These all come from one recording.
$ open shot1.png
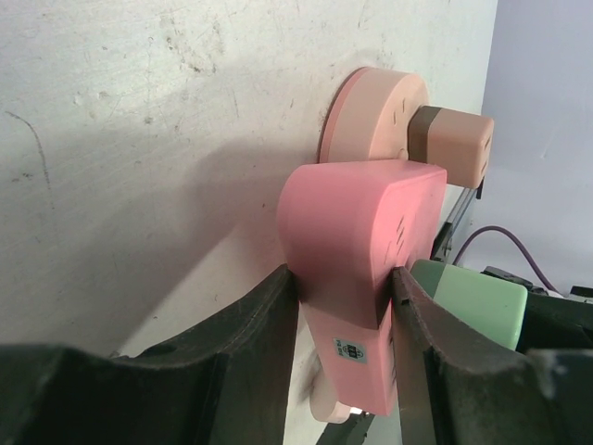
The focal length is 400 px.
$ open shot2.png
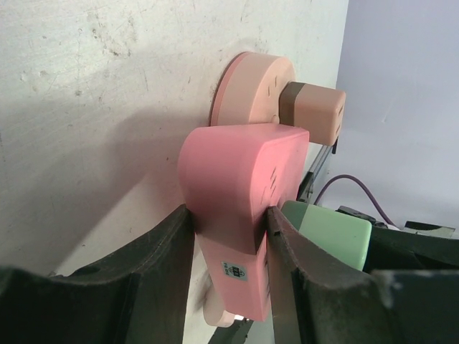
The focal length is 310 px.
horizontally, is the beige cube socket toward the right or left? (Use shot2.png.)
right
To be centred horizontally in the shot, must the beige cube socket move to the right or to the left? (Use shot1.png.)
left
